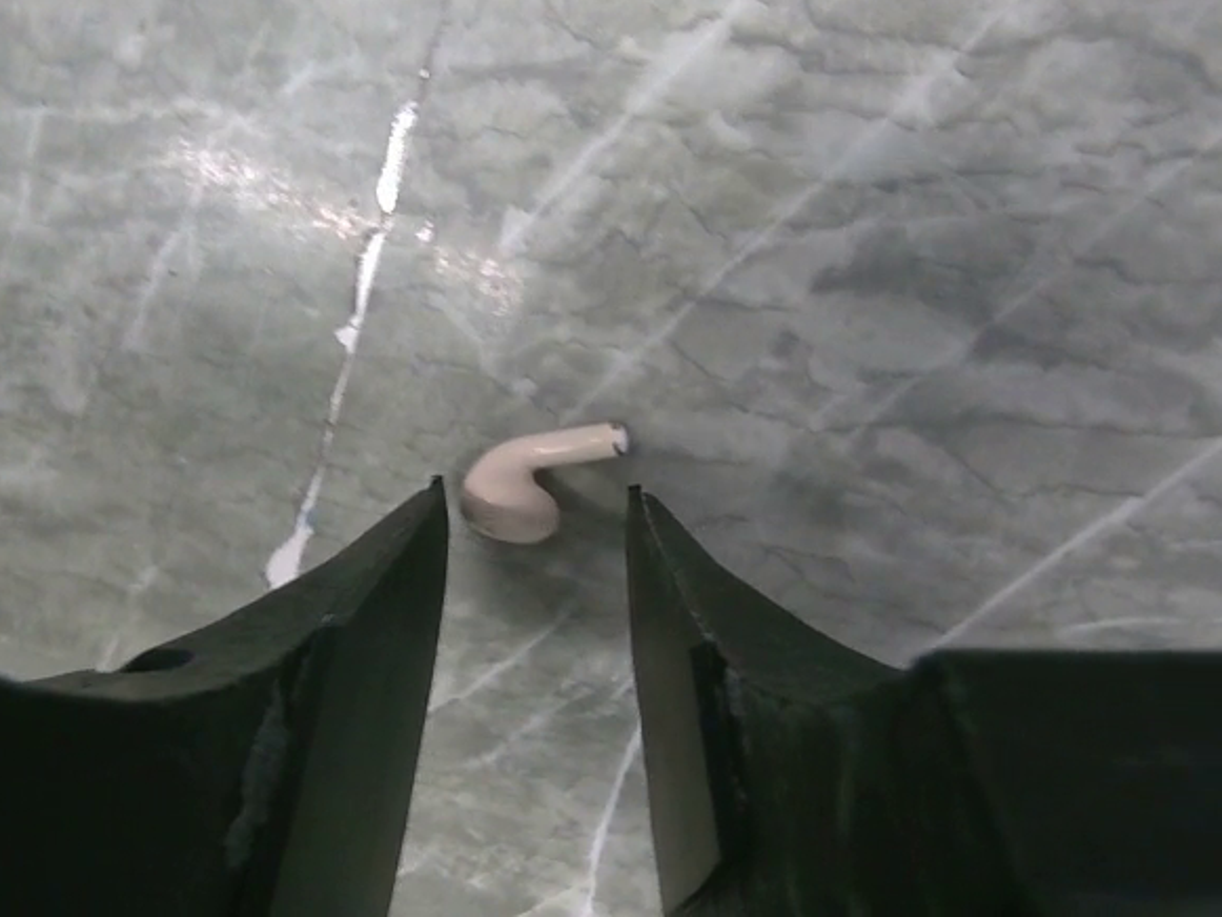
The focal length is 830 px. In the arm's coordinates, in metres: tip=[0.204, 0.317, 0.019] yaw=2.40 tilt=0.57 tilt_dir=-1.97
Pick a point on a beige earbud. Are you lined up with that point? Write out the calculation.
Beige earbud: pixel (503, 505)
Going straight down, the gripper lands at: (534, 510)
Gap right in the image ≈ -0.006 m
Gap up in the image ≈ 0.000 m
Image right, in the arm's axes = (cos(yaw), sin(yaw)) = (cos(2.40), sin(2.40)) = (-0.737, 0.675)
Image up, in the arm's axes = (-sin(yaw), cos(yaw)) = (-0.675, -0.737)
Move = gap right · image right + gap up · image up = -0.006 · (-0.737, 0.675) + 0.000 · (-0.675, -0.737) = (0.004, -0.004) m
New position = tip + move = (0.204, 0.317) + (0.004, -0.004) = (0.208, 0.313) m
Length of the move = √(0.004² + (-0.004)²) = 0.006 m
Lined up (within 0.02 m)? 0.006 < 0.02, so yes
